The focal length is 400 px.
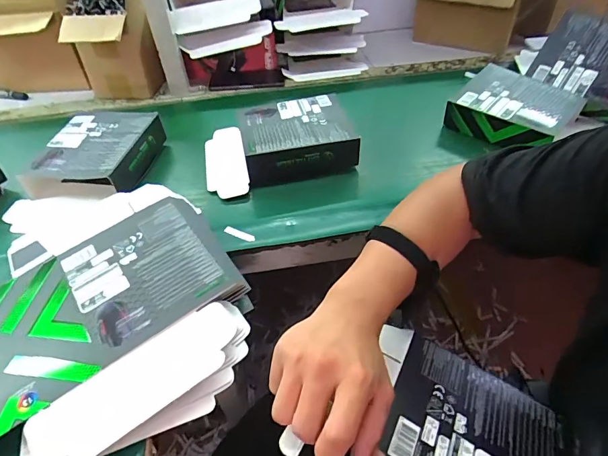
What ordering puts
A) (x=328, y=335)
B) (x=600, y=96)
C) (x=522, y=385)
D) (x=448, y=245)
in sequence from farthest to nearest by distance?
(x=600, y=96)
(x=522, y=385)
(x=448, y=245)
(x=328, y=335)

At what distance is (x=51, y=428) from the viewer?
0.366 metres

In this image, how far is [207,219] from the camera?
1.901 feet

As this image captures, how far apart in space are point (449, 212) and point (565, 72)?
511mm

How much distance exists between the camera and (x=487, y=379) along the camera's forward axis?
429 mm

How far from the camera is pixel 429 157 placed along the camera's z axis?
67.8 cm

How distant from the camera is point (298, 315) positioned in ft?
4.577

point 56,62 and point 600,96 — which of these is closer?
point 600,96

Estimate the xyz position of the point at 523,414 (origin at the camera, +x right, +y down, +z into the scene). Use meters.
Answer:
(0.226, 0.192, 0.408)

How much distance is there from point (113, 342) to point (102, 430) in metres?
0.083

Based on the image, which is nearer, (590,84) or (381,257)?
(381,257)

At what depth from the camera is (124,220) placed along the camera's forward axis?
1.702ft

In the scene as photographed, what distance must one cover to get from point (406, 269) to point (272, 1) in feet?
2.778

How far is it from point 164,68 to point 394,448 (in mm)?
797

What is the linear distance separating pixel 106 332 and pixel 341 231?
12.16 inches

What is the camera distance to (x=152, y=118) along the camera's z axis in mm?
701

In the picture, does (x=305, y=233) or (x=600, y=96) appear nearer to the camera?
(x=305, y=233)

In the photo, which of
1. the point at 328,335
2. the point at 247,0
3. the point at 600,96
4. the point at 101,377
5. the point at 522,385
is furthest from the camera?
the point at 247,0

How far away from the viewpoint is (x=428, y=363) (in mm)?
425

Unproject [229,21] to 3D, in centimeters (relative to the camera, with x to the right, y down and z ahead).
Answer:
(-15.7, -43.6, 83.8)

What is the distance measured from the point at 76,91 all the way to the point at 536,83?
3.133ft

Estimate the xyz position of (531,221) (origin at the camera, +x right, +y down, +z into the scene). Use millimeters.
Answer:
(211, -6, 367)

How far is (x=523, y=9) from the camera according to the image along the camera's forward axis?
930 mm
